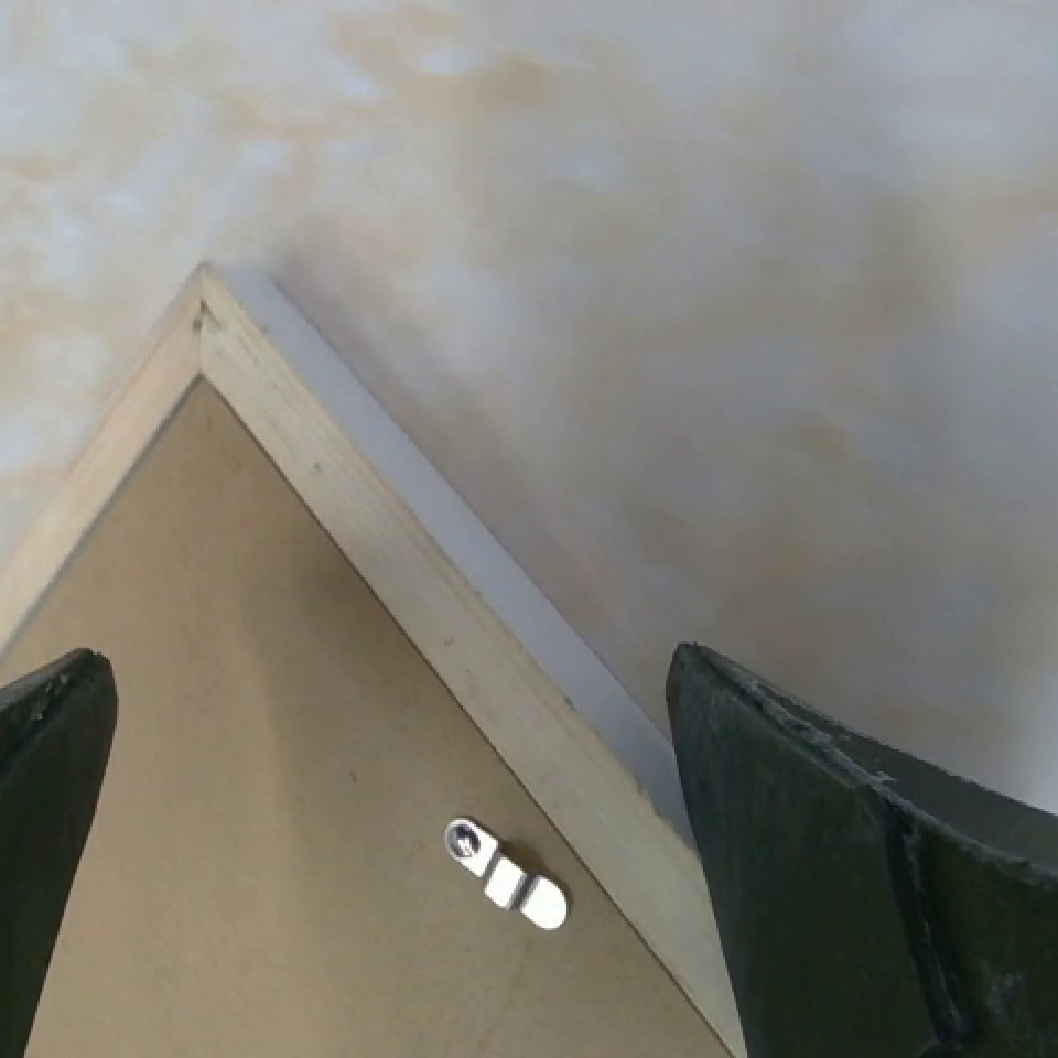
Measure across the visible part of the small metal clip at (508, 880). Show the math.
Physical span ≈ 2.5 cm
Opposite edges: (445, 832), (563, 921)
Apparent span = √((563 - 445)² + (921 - 832)²) = 148 px
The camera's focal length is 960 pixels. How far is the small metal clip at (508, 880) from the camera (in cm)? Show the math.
Depth = focal length · physical span / apparent span = 960 · 2.5 / 148 = 16.2 cm
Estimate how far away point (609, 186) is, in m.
0.158
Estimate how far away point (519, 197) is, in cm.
16.6
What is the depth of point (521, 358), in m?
0.167
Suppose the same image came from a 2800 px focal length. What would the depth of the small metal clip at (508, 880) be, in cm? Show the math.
Depth = focal length · physical span / apparent span = 2800 · 2.5 / 148 = 47.3 cm
